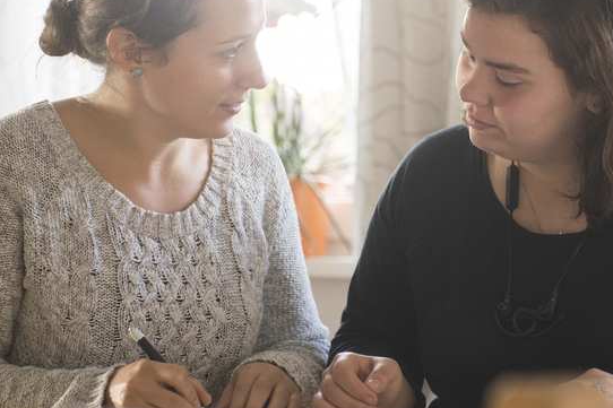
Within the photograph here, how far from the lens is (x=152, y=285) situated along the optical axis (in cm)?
162

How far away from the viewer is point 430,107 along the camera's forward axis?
3.30 metres

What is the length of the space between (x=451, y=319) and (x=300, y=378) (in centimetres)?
21

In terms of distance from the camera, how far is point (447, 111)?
3297 millimetres

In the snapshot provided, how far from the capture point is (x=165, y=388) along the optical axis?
1355 millimetres

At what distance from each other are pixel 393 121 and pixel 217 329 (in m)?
1.73

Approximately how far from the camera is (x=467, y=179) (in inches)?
63.4

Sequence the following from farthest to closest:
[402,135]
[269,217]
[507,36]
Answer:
[402,135]
[269,217]
[507,36]

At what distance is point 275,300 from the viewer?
68.2 inches

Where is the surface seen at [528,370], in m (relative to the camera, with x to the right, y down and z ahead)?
(0.27, 0.21, 1.47)

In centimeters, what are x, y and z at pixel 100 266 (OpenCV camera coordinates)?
(-27, 8, 160)

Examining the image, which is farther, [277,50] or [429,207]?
[277,50]

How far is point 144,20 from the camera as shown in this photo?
1.65m

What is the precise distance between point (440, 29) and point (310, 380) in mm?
1939

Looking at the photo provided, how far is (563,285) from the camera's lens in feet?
4.84

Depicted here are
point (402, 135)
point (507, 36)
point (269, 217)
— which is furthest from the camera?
point (402, 135)

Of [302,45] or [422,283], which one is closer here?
[422,283]

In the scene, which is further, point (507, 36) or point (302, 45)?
point (302, 45)

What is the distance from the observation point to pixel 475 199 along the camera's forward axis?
159 cm

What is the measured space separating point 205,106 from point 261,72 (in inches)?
3.7

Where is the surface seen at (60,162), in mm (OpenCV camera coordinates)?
(-328, -56, 1629)

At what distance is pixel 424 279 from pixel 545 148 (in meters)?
0.25

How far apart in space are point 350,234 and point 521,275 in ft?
7.12
